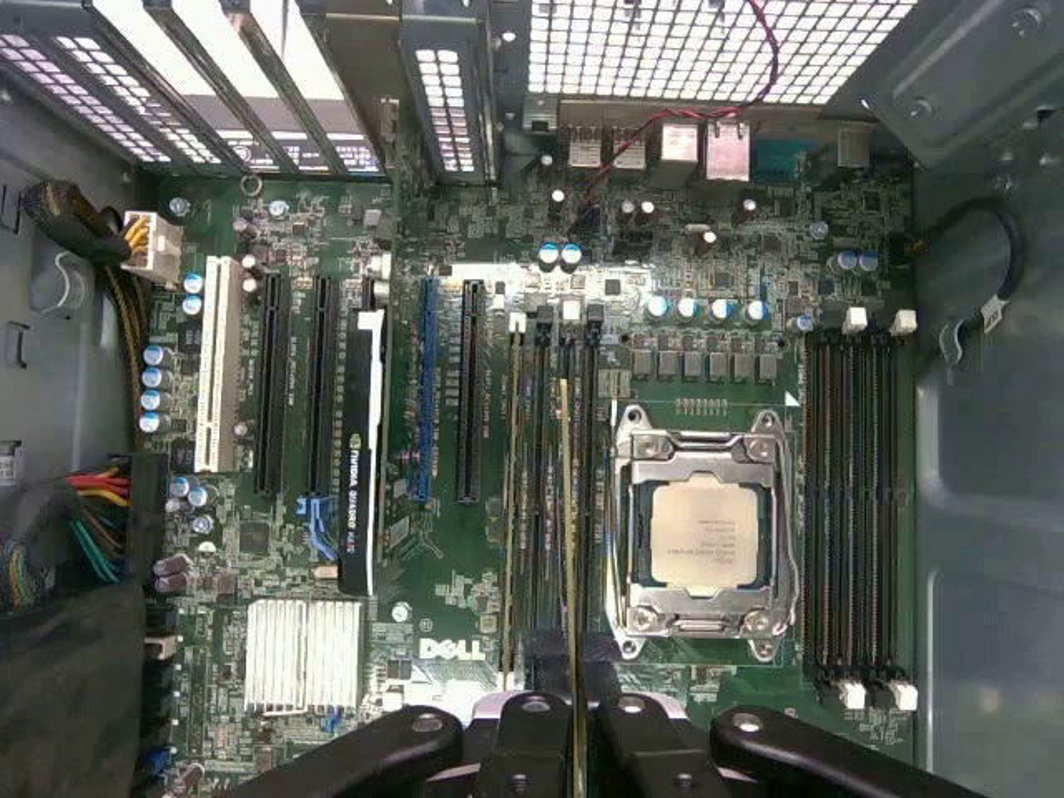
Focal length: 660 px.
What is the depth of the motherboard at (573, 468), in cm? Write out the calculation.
True size ≈ 30.4 cm
Endpoints: (172, 487), (911, 452)
Apparent size = √((911 - 172)² + (487 - 452)²) = 740 px
Distance = focal length · true size / apparent size = 660 · 30.4 / 740 = 27.1 cm
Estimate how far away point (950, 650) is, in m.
0.253
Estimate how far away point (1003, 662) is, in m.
0.226
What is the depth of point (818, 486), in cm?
27.0
